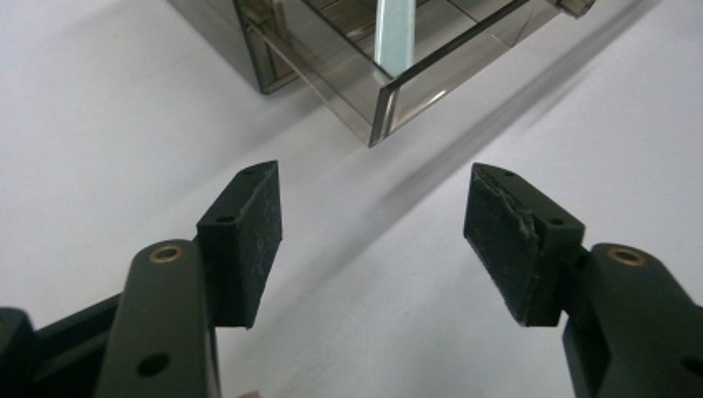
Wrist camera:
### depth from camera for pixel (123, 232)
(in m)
0.145

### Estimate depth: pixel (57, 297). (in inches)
5.2

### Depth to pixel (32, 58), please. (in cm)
19.3

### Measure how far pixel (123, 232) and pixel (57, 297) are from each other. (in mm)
31

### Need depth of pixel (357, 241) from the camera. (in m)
0.143

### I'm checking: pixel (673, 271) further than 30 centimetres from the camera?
No.

